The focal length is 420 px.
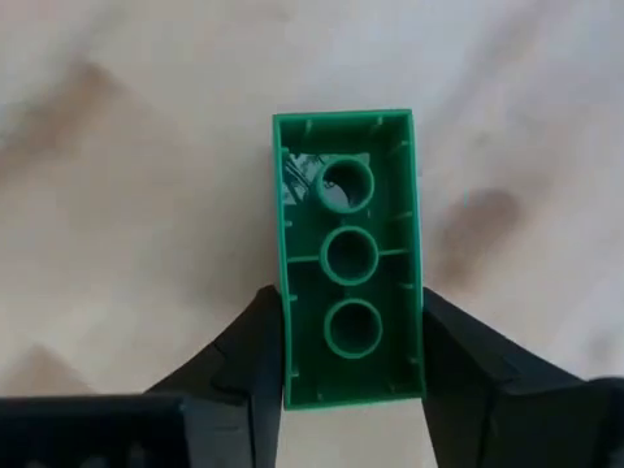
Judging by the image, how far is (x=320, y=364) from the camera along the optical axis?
93 mm

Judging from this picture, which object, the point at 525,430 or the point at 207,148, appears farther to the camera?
the point at 207,148

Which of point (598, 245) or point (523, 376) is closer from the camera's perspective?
point (523, 376)

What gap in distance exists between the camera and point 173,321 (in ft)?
0.35

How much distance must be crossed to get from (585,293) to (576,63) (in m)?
0.07

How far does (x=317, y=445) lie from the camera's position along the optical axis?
0.358ft

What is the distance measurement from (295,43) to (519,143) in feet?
0.22

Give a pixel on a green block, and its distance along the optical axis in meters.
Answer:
[350, 254], 0.095 meters

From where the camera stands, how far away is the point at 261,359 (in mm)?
72

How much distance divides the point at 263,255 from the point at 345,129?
0.127ft

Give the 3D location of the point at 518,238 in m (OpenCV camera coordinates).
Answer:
(0.057, 0.001, 0.117)

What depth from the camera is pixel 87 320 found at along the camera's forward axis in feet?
0.35

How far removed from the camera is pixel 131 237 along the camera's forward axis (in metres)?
0.11

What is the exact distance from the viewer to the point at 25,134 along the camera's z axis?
0.11 m

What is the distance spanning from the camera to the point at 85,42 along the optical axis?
0.11 meters

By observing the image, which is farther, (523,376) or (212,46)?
(212,46)

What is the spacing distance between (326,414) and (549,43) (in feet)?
0.40

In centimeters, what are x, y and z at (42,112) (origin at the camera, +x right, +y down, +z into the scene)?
(-7.0, -3.1, 10.7)
